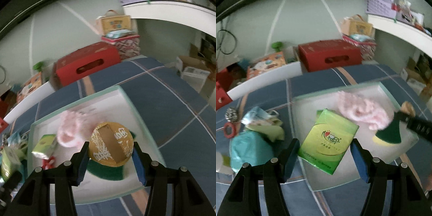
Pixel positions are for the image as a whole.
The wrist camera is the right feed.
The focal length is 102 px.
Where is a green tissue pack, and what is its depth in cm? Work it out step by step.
Location: (329, 143)
Edges: (309, 131), (346, 150)
Span in the image = √((346 − 309)² + (150 − 131)²) = 42 px
Actual span ≈ 4.4 cm
Distance from the camera = focal length × actual span ÷ span in the image = 102 × 4.4 ÷ 42 = 10.7 cm
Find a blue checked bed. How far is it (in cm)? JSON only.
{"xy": [266, 88], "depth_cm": 35.9}
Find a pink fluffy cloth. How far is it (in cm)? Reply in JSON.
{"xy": [362, 111], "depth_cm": 22.5}
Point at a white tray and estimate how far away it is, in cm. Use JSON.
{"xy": [382, 88], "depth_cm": 29.7}
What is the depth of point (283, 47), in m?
0.545
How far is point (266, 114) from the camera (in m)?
0.254
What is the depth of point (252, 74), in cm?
41.1
